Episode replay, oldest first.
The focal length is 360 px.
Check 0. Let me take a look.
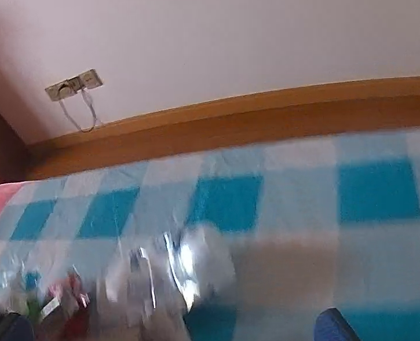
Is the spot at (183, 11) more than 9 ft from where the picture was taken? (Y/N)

N

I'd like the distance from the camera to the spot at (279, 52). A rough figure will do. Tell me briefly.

About 4 ft from the camera.

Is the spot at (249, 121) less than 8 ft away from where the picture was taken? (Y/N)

Y

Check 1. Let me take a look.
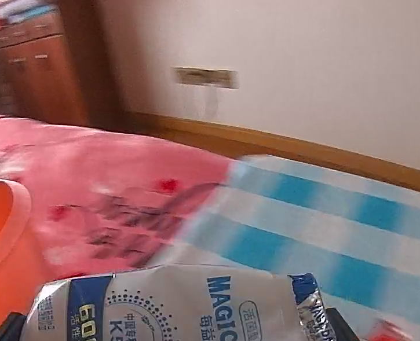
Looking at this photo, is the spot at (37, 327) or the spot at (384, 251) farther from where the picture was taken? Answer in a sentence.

I think the spot at (384, 251).

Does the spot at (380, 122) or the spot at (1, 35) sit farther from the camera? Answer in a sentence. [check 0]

The spot at (1, 35) is farther.

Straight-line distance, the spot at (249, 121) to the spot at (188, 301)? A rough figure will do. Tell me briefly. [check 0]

About 4 ft.

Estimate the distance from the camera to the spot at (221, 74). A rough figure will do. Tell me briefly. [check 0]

Roughly 5 ft from the viewpoint.

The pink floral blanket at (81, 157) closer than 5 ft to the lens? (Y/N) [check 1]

Y

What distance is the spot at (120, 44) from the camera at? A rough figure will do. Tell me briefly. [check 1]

About 6 ft from the camera.

